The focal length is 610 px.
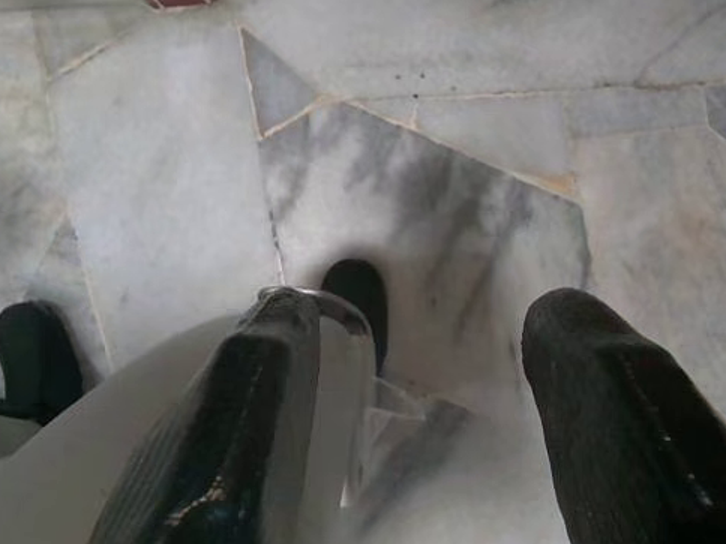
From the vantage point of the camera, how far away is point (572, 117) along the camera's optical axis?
0.626 metres

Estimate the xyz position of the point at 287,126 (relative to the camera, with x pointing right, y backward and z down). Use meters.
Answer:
(-0.079, -0.635, -0.152)

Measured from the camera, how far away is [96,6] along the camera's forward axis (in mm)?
637

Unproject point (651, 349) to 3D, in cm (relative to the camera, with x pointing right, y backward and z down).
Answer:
(3.5, -7.3, 1.0)

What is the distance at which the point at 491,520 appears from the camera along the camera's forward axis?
2.071 feet

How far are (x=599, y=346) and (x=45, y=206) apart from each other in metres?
0.683

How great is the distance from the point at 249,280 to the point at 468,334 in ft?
0.778

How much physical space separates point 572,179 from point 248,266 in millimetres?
351

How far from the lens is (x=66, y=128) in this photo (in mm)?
643

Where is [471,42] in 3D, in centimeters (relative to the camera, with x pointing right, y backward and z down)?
(11.3, -62.7, -23.8)

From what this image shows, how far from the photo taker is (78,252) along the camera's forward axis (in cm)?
64.5

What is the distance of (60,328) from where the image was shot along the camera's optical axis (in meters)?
0.635

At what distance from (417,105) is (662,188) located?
269 mm

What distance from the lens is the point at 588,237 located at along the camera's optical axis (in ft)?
2.058

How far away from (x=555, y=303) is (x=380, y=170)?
0.549 metres

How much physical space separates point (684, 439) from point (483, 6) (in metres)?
0.643

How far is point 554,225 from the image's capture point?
2.062ft

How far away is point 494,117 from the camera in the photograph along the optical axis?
0.629 metres
